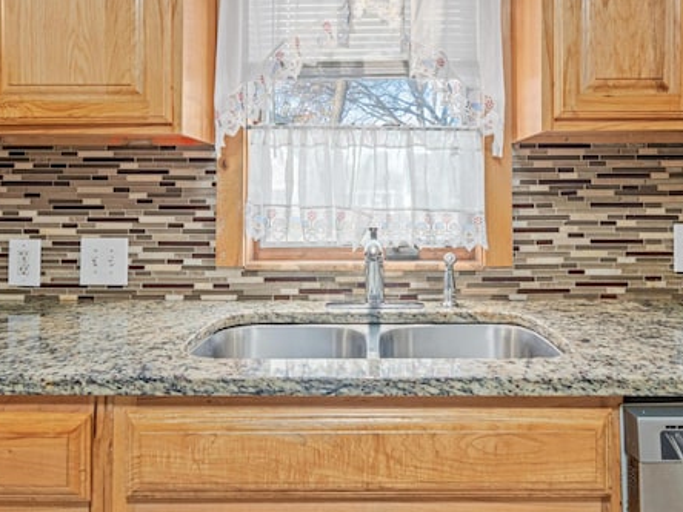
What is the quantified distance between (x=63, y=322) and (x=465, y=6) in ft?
4.00

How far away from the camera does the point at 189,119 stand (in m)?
1.44

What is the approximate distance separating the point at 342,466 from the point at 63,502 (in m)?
0.41

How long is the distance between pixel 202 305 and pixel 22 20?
748mm

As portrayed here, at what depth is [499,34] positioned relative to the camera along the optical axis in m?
1.56

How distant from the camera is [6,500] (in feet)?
3.07

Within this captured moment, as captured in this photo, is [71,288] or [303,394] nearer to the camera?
[303,394]

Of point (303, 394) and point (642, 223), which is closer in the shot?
point (303, 394)

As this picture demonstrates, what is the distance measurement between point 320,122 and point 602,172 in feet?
2.47

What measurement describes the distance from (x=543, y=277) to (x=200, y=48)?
1.04m

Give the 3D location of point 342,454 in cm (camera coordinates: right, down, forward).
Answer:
(0, 29, 91)

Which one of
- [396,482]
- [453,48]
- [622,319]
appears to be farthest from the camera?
[453,48]

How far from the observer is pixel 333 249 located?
67.4 inches

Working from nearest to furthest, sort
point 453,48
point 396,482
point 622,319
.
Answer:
point 396,482 → point 622,319 → point 453,48

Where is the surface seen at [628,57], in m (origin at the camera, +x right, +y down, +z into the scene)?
(0.61, -0.42, 1.29)

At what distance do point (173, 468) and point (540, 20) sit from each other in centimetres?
114

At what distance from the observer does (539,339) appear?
131 cm

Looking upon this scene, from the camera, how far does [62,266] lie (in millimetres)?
1666

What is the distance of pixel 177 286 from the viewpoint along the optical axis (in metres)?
1.65

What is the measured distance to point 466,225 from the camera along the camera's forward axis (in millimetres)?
1619

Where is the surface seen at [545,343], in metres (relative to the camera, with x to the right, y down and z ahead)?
(0.42, 0.18, 1.27)

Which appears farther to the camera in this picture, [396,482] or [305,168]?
[305,168]

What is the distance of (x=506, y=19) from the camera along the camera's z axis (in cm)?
161
